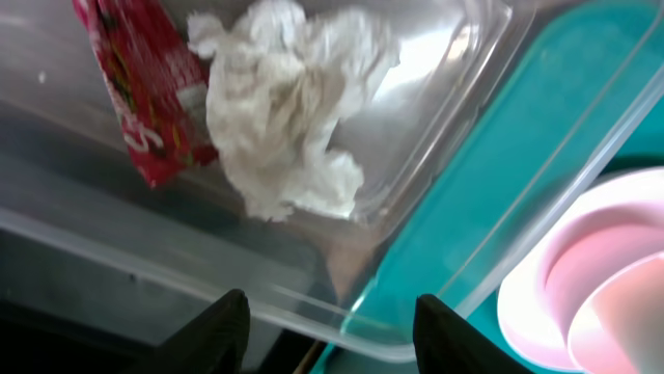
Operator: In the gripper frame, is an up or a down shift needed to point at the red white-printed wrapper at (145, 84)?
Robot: up
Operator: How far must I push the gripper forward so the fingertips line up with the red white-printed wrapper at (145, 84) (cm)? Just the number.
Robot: 10.1
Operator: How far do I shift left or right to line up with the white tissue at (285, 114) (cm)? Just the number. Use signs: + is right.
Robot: -2.3
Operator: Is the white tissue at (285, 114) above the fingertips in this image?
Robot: yes
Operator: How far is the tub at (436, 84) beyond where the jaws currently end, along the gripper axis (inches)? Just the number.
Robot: 5.5
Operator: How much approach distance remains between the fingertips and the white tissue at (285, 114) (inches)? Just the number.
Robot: 3.8
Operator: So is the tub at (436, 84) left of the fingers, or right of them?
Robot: right
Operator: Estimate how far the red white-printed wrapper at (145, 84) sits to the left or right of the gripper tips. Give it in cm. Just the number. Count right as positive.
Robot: -9.2
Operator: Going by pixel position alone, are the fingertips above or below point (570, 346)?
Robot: above
